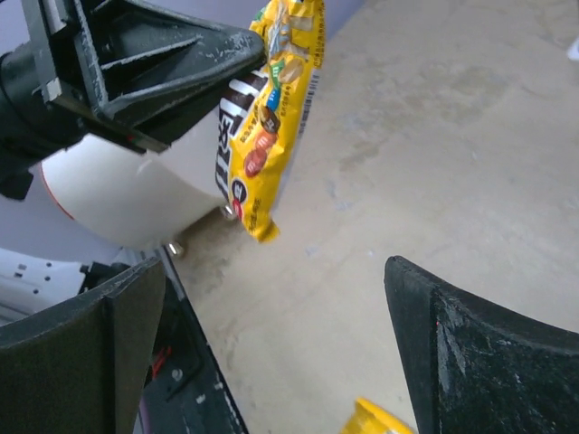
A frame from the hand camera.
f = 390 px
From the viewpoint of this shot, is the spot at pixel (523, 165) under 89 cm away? Yes
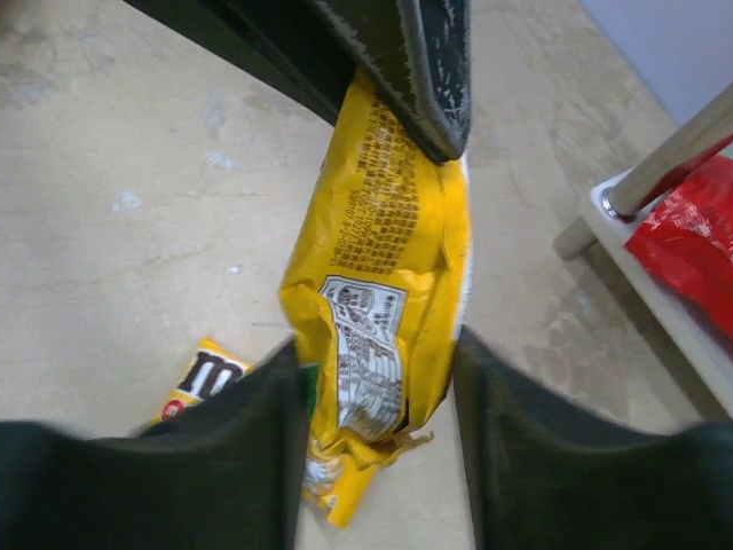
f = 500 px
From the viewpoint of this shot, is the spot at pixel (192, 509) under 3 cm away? No
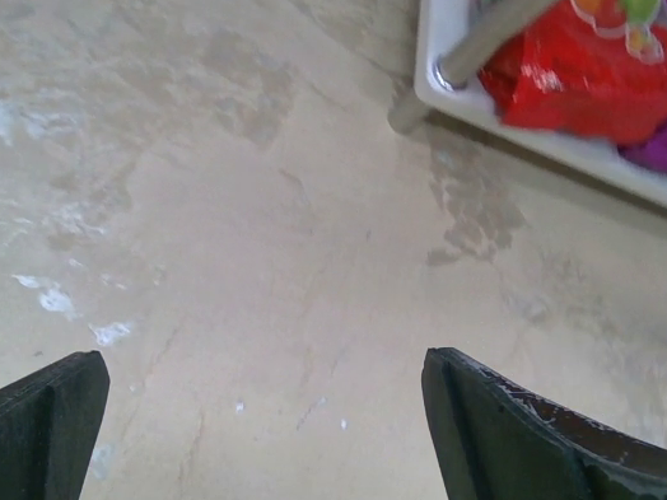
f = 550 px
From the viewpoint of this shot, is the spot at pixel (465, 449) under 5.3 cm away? No
